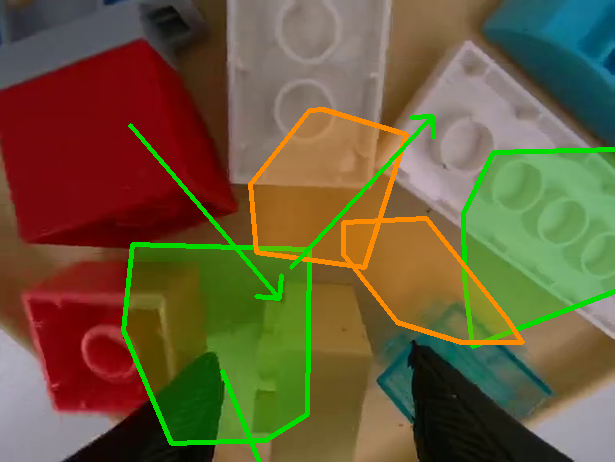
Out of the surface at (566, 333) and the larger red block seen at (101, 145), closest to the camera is the larger red block seen at (101, 145).
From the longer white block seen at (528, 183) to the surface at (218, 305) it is 8.5 cm.
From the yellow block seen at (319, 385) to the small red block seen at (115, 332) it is 4.4 cm.
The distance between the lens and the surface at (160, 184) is 6.6 cm.
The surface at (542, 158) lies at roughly 8.5 cm from the camera.
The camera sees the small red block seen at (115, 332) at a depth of 7.9 cm.
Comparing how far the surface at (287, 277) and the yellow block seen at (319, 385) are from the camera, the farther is the surface at (287, 277).
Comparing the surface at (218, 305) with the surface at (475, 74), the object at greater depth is the surface at (218, 305).
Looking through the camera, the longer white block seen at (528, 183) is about 8.6 cm away.
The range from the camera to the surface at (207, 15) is 8.4 cm.
